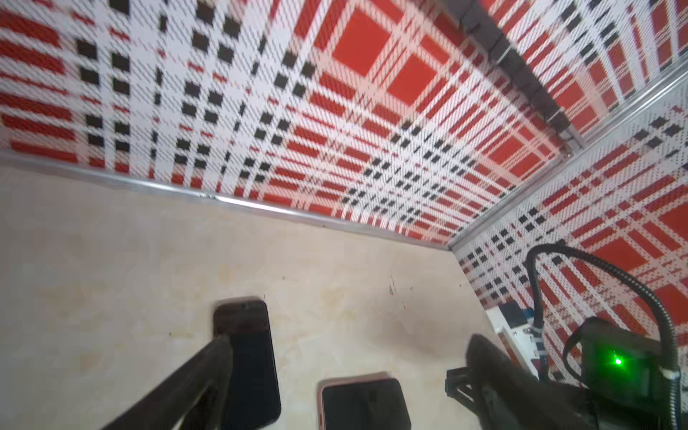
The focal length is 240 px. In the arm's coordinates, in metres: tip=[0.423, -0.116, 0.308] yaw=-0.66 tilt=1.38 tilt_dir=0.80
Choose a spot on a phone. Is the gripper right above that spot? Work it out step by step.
Phone: at (364, 404)
Going straight down, the gripper lands: below the picture
Gap right in the picture ≈ 0.202 m
Gap up in the picture ≈ 0.074 m
Picture right, in the arm's axes = (cos(yaw), sin(yaw)) = (cos(-0.66), sin(-0.66)) = (0.790, -0.613)
Picture up, in the arm's axes = (-sin(yaw), cos(yaw)) = (0.613, 0.790)
Move = gap right × picture right + gap up × picture up = 0.202 × (0.790, -0.613) + 0.074 × (0.613, 0.790) = (0.205, -0.065) m
Goal = tip + move = (0.423, -0.116) + (0.205, -0.065) = (0.628, -0.181) m
Length of the move = √(0.205² + (-0.065)²) = 0.215 m
Lined up (within 0.02 m)? 0.215 ≥ 0.02, so no
